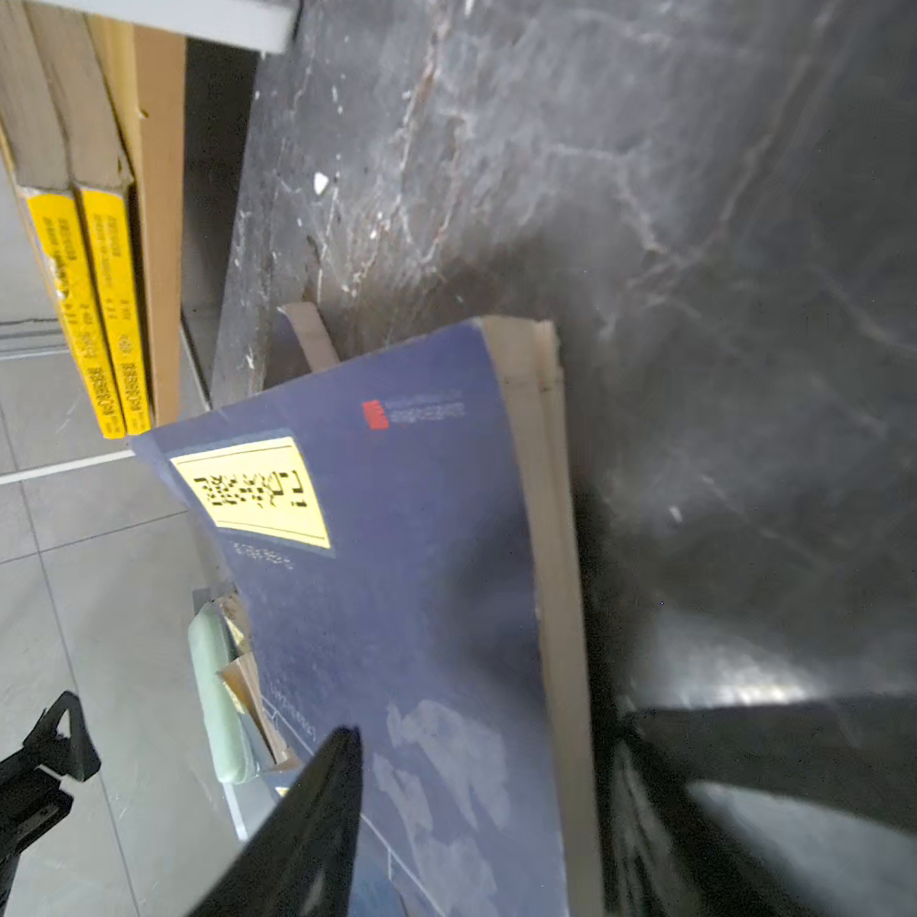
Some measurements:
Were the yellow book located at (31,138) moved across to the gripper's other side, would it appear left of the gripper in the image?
no
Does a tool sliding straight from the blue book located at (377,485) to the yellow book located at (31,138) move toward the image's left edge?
yes
